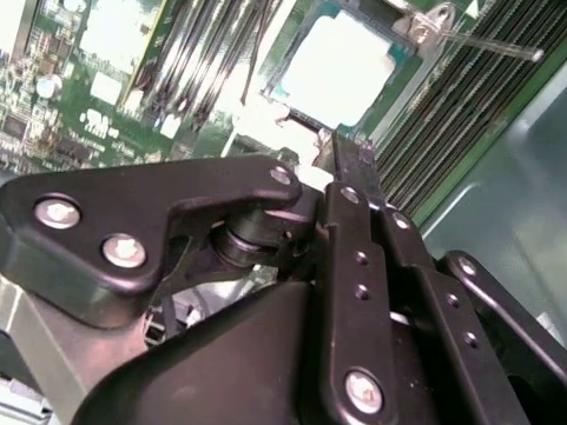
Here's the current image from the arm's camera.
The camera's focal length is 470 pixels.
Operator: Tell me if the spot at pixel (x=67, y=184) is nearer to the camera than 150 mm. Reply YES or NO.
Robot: YES
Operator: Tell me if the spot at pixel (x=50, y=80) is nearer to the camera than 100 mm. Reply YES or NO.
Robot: NO
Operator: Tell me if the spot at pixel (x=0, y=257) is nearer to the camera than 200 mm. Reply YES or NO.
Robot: YES
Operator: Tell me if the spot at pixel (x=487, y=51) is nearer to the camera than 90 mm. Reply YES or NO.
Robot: NO
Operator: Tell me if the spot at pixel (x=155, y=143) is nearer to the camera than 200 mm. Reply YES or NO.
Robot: NO
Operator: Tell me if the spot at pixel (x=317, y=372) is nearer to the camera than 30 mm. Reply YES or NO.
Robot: NO
